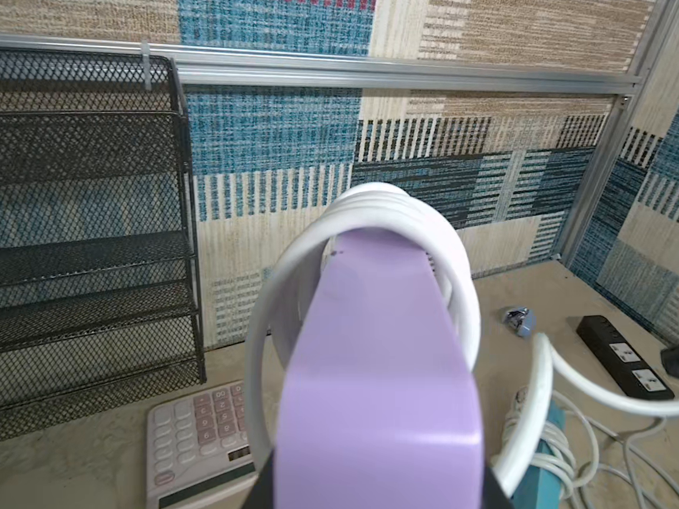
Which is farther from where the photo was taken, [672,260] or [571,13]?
[672,260]

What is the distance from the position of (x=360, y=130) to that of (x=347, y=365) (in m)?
0.475

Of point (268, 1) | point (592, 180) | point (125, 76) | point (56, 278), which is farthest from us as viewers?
point (592, 180)

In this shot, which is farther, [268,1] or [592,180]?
[592,180]

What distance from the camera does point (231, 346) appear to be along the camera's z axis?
603 mm

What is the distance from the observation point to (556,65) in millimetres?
591

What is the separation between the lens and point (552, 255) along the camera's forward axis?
0.875 meters

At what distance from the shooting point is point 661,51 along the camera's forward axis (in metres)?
0.625

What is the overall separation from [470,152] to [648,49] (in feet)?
1.263

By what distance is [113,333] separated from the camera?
0.487 meters

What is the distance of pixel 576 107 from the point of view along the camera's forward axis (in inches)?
25.98

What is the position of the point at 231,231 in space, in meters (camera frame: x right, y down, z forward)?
(-0.132, -0.030, 0.509)

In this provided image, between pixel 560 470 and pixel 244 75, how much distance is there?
0.504m

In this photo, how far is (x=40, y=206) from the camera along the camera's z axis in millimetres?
387

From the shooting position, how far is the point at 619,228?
0.761 metres

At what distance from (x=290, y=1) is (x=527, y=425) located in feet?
1.342

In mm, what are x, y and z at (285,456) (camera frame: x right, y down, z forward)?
(-8, 31, 71)

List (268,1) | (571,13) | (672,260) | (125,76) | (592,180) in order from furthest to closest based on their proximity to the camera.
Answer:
(592,180)
(672,260)
(571,13)
(268,1)
(125,76)

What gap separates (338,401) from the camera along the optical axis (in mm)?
71

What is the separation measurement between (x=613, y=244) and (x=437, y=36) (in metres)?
0.591

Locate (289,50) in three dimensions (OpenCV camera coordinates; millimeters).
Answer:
(-54, -209, 416)

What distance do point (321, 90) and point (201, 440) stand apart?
1.286ft

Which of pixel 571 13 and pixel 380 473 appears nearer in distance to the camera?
pixel 380 473
